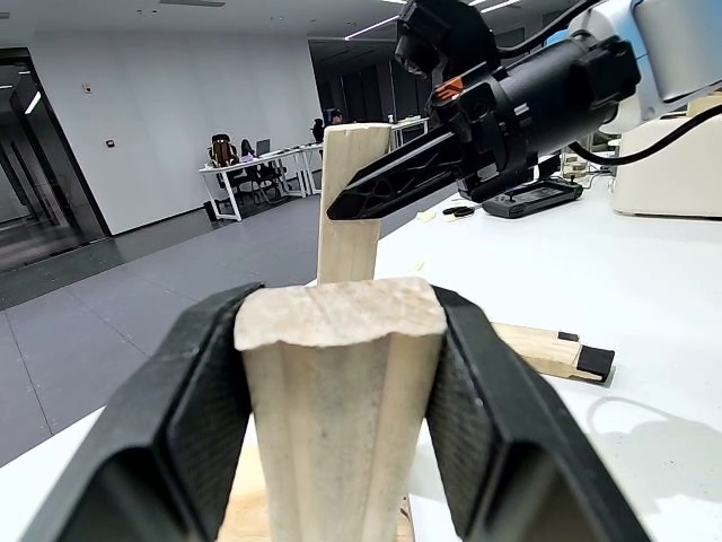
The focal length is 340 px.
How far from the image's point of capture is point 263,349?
6.4 cm

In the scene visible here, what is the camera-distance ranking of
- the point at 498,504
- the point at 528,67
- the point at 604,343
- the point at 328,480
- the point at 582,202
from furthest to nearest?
the point at 582,202
the point at 604,343
the point at 528,67
the point at 328,480
the point at 498,504

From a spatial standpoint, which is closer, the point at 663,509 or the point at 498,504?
the point at 498,504

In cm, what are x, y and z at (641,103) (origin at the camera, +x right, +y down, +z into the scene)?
(16.4, -10.5, 19.6)

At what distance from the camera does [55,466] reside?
325 mm

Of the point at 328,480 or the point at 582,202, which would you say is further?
the point at 582,202

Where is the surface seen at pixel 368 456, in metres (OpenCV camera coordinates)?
(0.002, 0.040, 0.079)

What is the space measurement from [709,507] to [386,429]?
0.867ft

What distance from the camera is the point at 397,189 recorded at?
0.190 metres

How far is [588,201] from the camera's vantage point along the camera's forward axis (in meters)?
0.770

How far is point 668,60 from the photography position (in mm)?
186

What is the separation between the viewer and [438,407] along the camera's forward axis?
0.072 meters

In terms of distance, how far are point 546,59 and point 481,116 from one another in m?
0.050

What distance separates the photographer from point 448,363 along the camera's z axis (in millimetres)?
66

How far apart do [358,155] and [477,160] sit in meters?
0.064

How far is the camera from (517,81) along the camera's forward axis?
177 millimetres

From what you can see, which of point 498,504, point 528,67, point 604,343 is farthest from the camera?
point 604,343

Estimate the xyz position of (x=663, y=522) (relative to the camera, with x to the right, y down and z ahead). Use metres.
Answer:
(0.184, 0.143, 0.202)

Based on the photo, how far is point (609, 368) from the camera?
30.5 cm

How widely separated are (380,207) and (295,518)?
0.153m

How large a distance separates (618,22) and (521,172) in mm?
99

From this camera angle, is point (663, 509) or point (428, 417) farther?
point (663, 509)

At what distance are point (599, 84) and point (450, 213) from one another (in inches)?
28.64
